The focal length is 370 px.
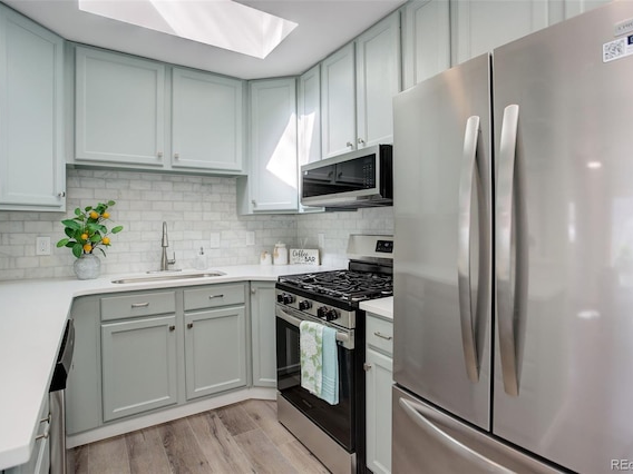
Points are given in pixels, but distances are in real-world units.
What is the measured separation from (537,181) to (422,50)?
1.21 metres

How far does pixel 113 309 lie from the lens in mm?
2263

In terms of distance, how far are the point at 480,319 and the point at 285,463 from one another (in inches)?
59.6

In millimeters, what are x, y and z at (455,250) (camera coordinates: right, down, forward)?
(433, 43, 1149)

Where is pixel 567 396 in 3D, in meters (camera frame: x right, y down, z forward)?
(0.60, 0.38, 0.88)

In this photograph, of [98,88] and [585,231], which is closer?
[585,231]

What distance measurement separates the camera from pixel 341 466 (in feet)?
6.07

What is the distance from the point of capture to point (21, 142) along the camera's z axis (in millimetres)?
2139

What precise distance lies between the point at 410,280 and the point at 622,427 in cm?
68

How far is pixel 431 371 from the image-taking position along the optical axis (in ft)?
4.08

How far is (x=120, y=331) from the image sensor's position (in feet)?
7.53

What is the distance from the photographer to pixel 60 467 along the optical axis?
49.8 inches

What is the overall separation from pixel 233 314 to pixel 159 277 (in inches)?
23.7

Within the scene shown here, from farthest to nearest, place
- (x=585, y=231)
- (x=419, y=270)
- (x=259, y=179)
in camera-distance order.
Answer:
(x=259, y=179)
(x=419, y=270)
(x=585, y=231)

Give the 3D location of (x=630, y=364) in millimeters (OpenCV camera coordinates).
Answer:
(667, 271, 774)

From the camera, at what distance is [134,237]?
9.45 feet

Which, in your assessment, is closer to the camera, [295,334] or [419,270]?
[419,270]

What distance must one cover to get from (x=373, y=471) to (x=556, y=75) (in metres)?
1.73

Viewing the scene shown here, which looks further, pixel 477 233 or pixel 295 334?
pixel 295 334

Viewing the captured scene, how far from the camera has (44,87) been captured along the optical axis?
223 centimetres

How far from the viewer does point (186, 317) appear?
2.50 meters

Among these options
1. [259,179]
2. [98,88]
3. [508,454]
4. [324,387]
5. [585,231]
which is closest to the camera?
[585,231]

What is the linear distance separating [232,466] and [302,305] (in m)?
0.92
